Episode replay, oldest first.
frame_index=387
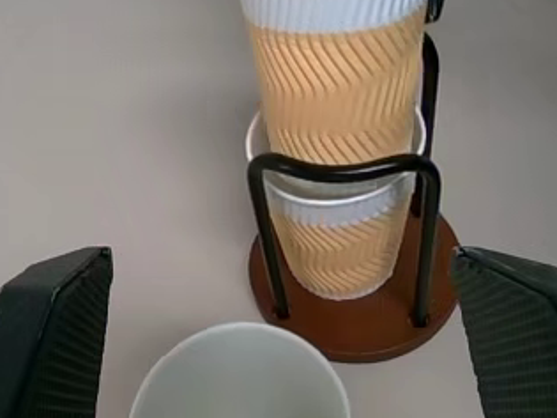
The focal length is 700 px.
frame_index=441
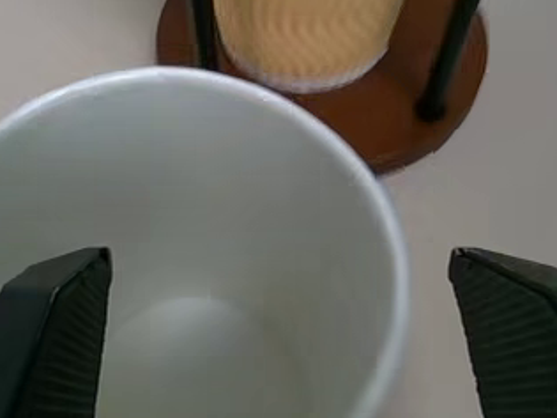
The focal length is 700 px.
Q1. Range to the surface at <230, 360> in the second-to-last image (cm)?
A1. 27.1 cm.

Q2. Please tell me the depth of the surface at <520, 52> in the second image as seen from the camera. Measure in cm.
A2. 23.5 cm.

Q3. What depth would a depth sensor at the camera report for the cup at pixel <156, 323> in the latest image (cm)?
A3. 18.3 cm.

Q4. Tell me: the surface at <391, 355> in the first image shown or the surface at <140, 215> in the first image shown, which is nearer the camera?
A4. The surface at <391, 355> in the first image shown.

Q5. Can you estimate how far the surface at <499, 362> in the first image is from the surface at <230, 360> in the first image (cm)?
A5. 18.8 cm.

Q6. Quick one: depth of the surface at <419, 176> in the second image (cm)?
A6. 21.2 cm.

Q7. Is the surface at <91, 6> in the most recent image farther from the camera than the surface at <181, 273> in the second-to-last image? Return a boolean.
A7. False

